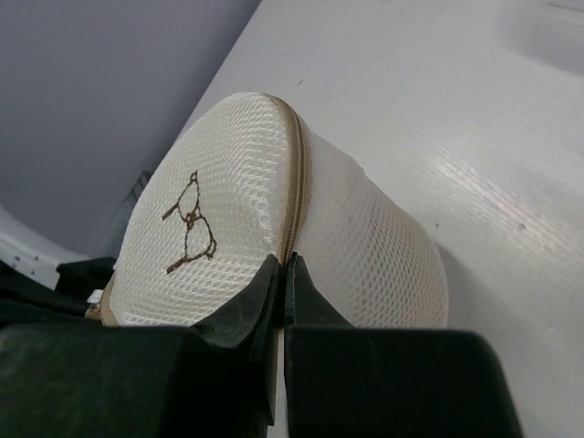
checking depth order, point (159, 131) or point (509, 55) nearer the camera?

point (509, 55)

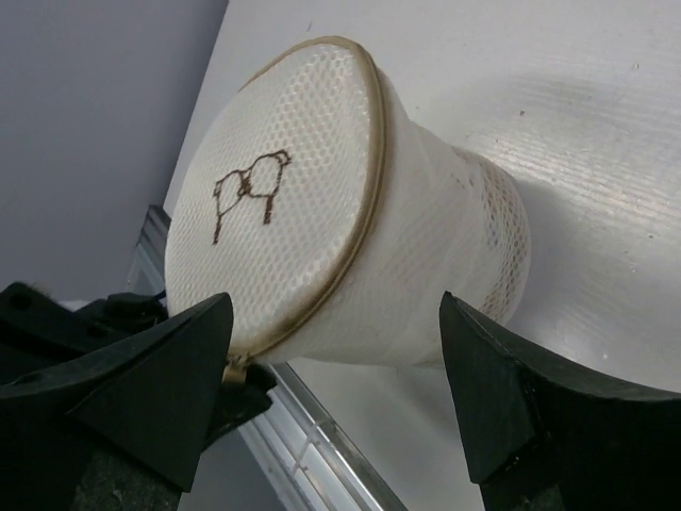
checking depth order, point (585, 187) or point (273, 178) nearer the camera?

point (273, 178)

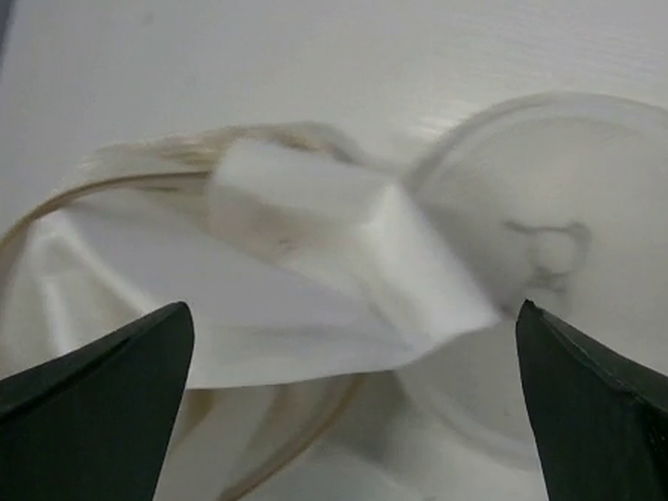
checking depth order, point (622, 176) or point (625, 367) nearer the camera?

point (625, 367)

